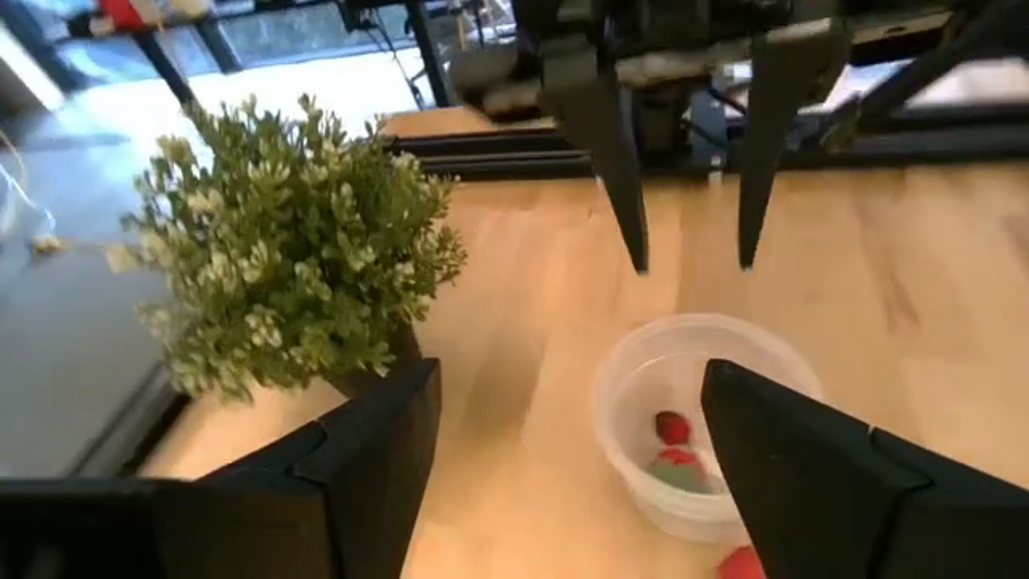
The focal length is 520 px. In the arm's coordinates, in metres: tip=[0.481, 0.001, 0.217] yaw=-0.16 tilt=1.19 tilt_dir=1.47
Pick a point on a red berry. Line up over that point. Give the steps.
Red berry: at (672, 428)
Spot straight below the gripper: below the image
Offset right in the image ≈ 0.054 m
Offset up in the image ≈ 0.112 m
Image right, in the arm's axes = (cos(yaw), sin(yaw)) = (cos(-0.16), sin(-0.16)) = (0.987, -0.159)
Image up, in the arm's axes = (-sin(yaw), cos(yaw)) = (0.159, 0.987)
Move = offset right × image right + offset up × image up = 0.054 × (0.987, -0.159) + 0.112 × (0.159, 0.987) = (0.071, 0.102) m
Goal = tip + move = (0.481, 0.001) + (0.071, 0.102) = (0.552, 0.103) m
Distance to move = √(0.071² + 0.102²) = 0.124 m
Lined up to begin with (within 0.02 m)? 0.124 ≥ 0.02, so no
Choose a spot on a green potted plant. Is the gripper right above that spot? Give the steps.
Green potted plant: at (298, 242)
Spot straight below the gripper: below the image
Offset right in the image ≈ -0.126 m
Offset up in the image ≈ 0.137 m
Image right, in the arm's axes = (cos(yaw), sin(yaw)) = (cos(-0.16), sin(-0.16)) = (0.987, -0.159)
Image up, in the arm's axes = (-sin(yaw), cos(yaw)) = (0.159, 0.987)
Move = offset right × image right + offset up × image up = -0.126 × (0.987, -0.159) + 0.137 × (0.159, 0.987) = (-0.103, 0.155) m
Goal = tip + move = (0.481, 0.001) + (-0.103, 0.155) = (0.378, 0.156) m
Distance to move = √((-0.103)² + 0.155²) = 0.186 m
Lined up (within 0.02 m)? 0.186 ≥ 0.02, so no
